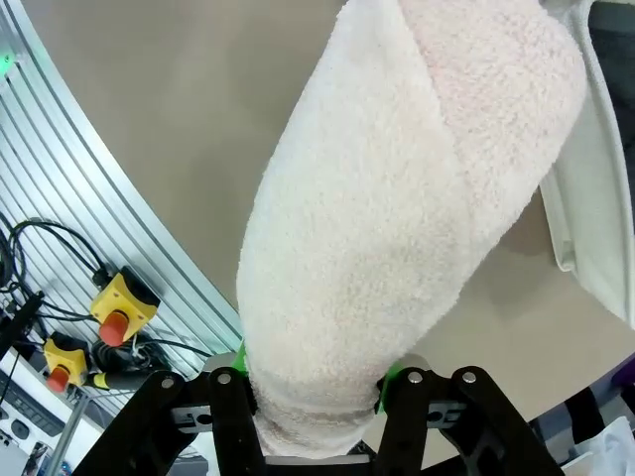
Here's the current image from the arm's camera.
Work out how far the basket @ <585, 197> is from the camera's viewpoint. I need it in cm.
21.9 centimetres
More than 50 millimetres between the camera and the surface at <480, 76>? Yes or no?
yes
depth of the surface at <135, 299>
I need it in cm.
46.1 centimetres
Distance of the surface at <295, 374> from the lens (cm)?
10.9 centimetres
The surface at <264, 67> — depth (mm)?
244 millimetres
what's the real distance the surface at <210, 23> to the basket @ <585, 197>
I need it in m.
0.312 metres
